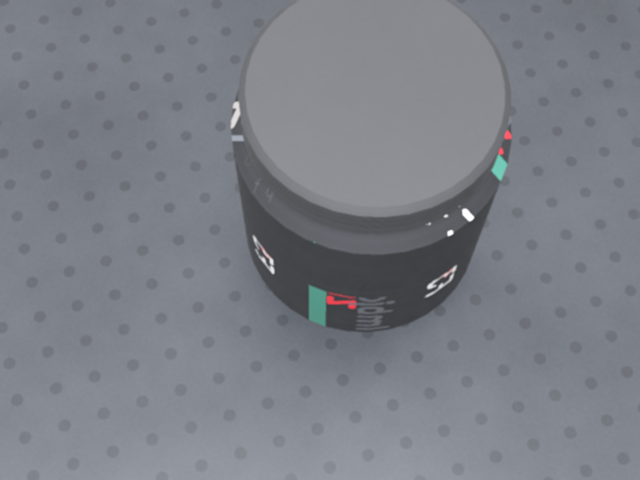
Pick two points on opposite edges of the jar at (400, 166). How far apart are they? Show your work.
Actual size ≈ 7.6 cm
Edge pixels: (236, 166), (505, 166)
Apparent size = 505 − 236 = 269 px
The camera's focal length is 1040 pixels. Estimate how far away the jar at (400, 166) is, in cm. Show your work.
Distance from the camera = focal length × actual size / apparent size = 1040 × 7.6 / 269 = 29.4 cm
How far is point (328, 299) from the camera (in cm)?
32.3
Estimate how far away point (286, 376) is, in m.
0.348
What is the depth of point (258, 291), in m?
0.360
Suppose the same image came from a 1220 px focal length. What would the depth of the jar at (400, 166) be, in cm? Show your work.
Distance from the camera = focal length × actual size / apparent size = 1220 × 7.6 / 269 = 34.5 cm
